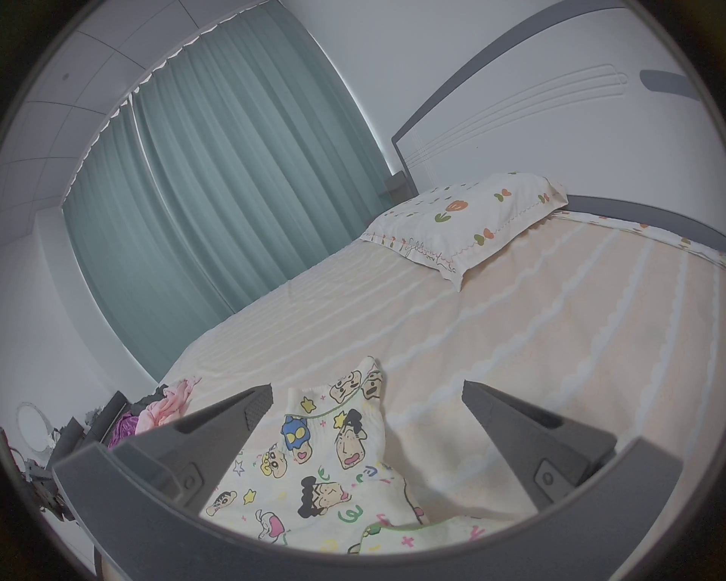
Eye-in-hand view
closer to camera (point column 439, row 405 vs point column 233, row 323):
Point column 439, row 405
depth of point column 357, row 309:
42.6 centimetres
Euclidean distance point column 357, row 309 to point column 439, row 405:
28.0 centimetres
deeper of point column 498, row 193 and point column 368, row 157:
Point column 368, row 157
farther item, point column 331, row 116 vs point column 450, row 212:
Point column 331, row 116
